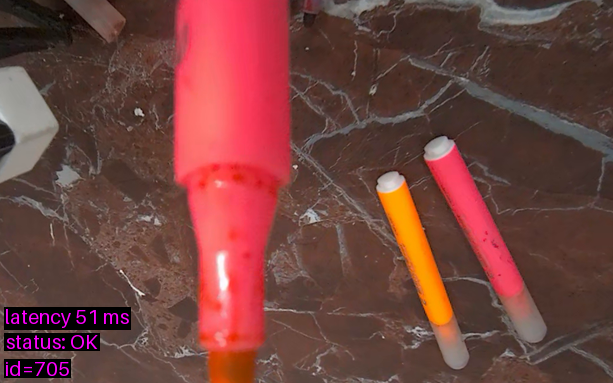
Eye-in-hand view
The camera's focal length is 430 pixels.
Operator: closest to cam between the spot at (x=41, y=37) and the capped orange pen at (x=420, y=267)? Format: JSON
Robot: {"estimate": "spot at (x=41, y=37)"}
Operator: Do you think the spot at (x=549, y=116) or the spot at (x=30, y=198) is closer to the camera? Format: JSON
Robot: {"estimate": "spot at (x=549, y=116)"}
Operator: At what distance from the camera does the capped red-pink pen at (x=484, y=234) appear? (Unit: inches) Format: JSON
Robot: {"estimate_in": 10.0}
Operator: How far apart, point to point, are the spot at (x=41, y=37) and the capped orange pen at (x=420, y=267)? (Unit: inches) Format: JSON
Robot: {"estimate_in": 9.6}
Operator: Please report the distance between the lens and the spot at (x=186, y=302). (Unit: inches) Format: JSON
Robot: {"estimate_in": 12.4}
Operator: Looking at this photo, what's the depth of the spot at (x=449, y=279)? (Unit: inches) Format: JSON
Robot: {"estimate_in": 11.1}
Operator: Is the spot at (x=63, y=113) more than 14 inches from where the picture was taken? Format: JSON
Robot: {"estimate": false}
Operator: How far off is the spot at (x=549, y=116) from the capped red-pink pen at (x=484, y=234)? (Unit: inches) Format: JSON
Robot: {"estimate_in": 2.4}
